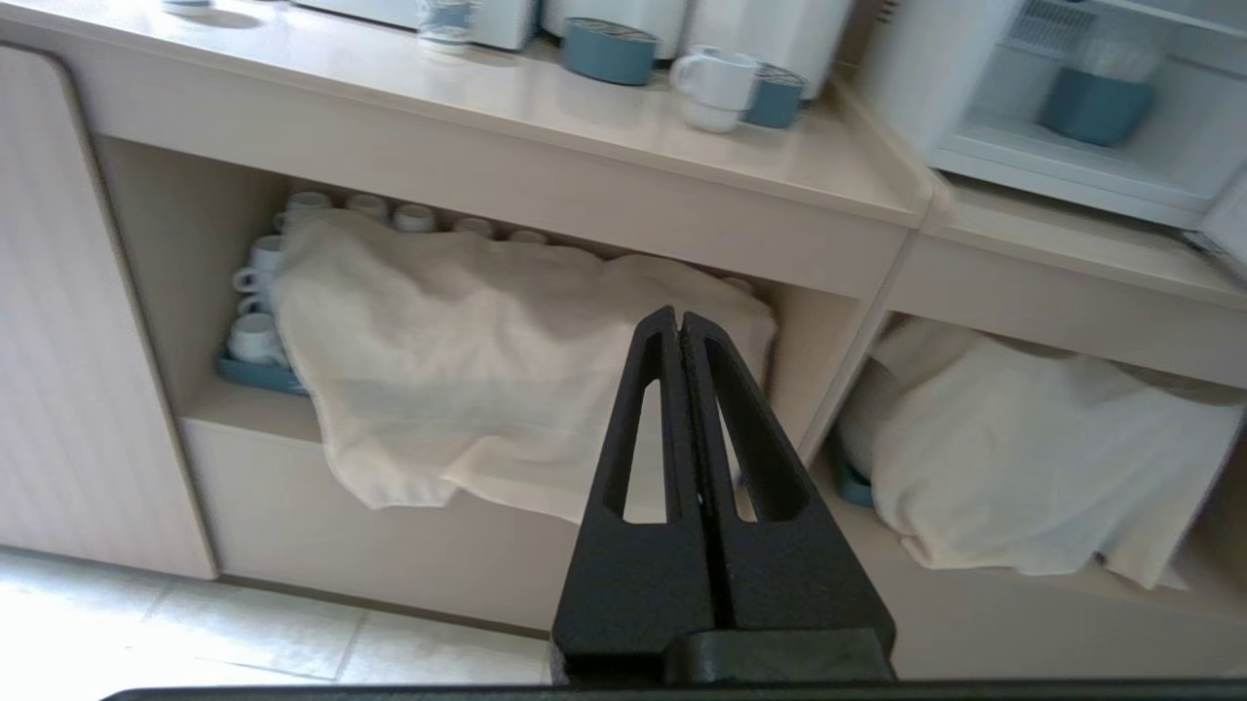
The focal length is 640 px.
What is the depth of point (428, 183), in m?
0.628
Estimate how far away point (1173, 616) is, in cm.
96.4
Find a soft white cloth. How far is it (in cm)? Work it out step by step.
Pixel: (456, 332)
Edge pixels: (496, 502), (534, 245)
Size in the image = √((534 − 496)² + (502 − 245)²) = 260 px
Actual size ≈ 37.1 cm
Depth = focal length × actual size / size in the image = 640 × 37.1 / 260 = 91.3 cm
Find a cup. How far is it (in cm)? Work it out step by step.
Pixel: (712, 74)
Edge pixels: (670, 79), (752, 98)
Size in the image = √((752 − 670)² + (98 − 79)²) = 84 px
Actual size ≈ 9.0 cm
Depth = focal length × actual size / size in the image = 640 × 9.0 / 84 = 68.6 cm
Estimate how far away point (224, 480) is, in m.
0.907
